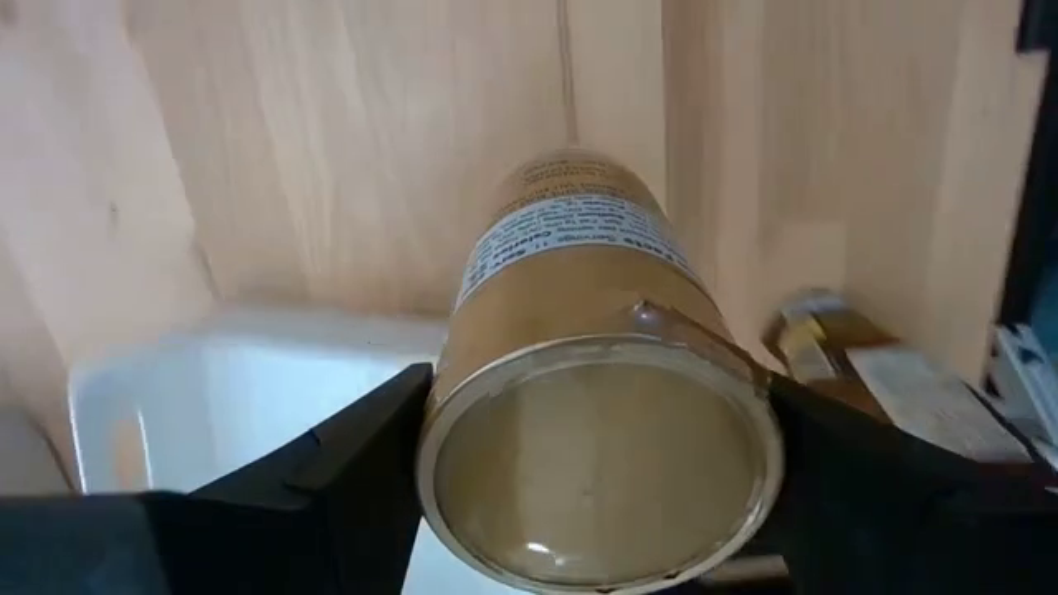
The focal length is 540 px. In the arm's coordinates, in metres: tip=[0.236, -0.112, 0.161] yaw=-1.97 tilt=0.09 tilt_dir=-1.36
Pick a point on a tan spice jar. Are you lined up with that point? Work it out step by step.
Tan spice jar: pixel (597, 397)
Spot straight below the gripper: (582, 396)
Error right in the picture ≈ -0.002 m
Error up in the picture ≈ 0.012 m
Picture right, in the arm's axes = (cos(yaw), sin(yaw)) = (cos(-1.97), sin(-1.97)) = (-0.389, -0.921)
Picture up, in the arm's axes = (-sin(yaw), cos(yaw)) = (0.921, -0.389)
Move = error right × picture right + error up × picture up = -0.002 × (-0.389, -0.921) + 0.012 × (0.921, -0.389) = (0.012, -0.003) m
Target = tip + move = (0.236, -0.112) + (0.012, -0.003) = (0.248, -0.115) m
Distance to move = √(0.012² + (-0.003)²) = 0.012 m
Lined up (within 0.02 m)? 0.012 < 0.02, so yes
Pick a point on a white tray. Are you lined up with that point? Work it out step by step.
White tray: pixel (248, 389)
Spot straight below the gripper: (582, 396)
Error right in the picture ≈ -0.153 m
Error up in the picture ≈ -0.080 m
Picture right, in the arm's axes = (cos(yaw), sin(yaw)) = (cos(-1.97), sin(-1.97)) = (-0.389, -0.921)
Picture up, in the arm's axes = (-sin(yaw), cos(yaw)) = (0.921, -0.389)
Move = error right × picture right + error up × picture up = -0.153 × (-0.389, -0.921) + (-0.080) × (0.921, -0.389) = (-0.014, 0.172) m
Target = tip + move = (0.236, -0.112) + (-0.014, 0.172) = (0.222, 0.060) m
Distance to move = √((-0.014)² + 0.172²) = 0.173 m
Lined up (within 0.02 m)? 0.173 ≥ 0.02, so no
